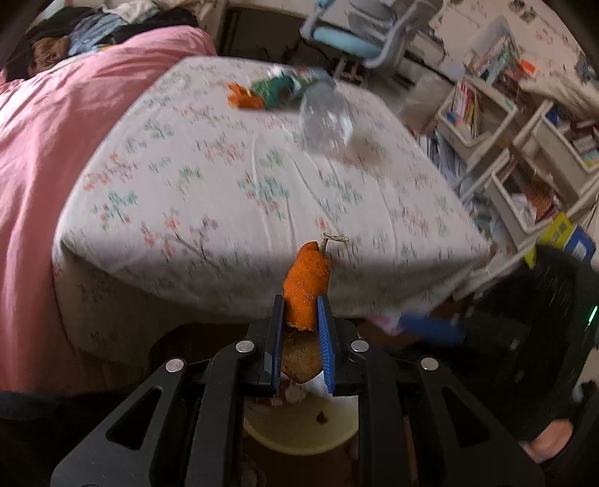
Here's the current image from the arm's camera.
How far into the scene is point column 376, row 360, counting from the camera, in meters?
0.068

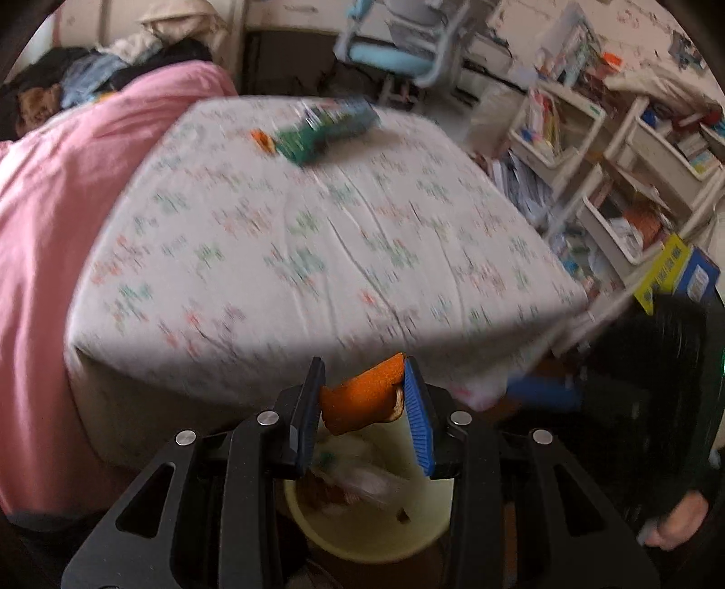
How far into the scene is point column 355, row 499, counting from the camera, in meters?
0.390

